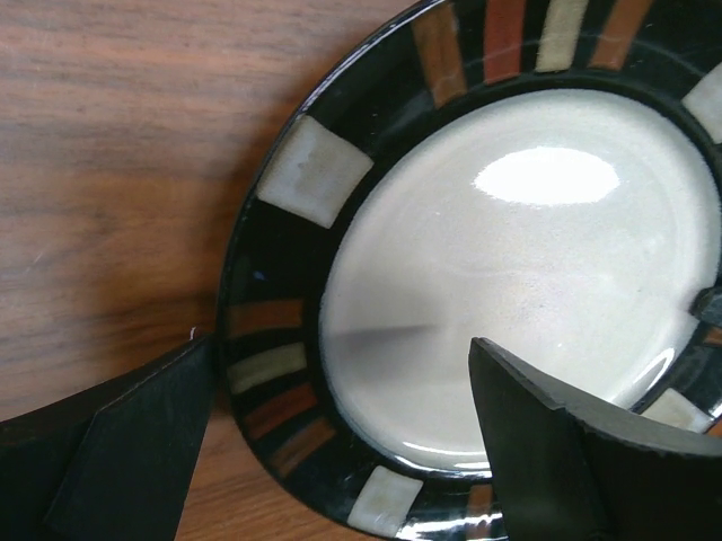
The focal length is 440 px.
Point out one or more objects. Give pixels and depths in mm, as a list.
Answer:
- plate [530,259]: 169 mm

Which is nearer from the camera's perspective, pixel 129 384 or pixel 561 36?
pixel 129 384

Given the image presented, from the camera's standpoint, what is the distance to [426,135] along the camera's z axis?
0.441ft

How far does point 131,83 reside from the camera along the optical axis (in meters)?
0.122

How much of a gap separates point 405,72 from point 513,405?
91mm

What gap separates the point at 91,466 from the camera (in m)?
0.078

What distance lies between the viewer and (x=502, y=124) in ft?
0.467

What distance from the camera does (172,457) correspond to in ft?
0.363

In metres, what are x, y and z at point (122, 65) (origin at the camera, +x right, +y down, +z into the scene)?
(-0.068, -0.057, 0.120)

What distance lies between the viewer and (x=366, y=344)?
15.8cm

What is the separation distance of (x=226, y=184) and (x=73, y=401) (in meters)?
0.076

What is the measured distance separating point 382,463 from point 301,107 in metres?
0.134

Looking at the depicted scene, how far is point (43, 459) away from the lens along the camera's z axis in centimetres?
6.6

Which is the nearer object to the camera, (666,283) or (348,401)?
(348,401)

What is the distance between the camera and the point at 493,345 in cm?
13.4

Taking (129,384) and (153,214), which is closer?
(129,384)

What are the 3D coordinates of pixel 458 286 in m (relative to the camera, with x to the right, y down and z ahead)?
(0.034, 0.005, 0.164)

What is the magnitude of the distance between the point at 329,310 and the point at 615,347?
13.3 cm
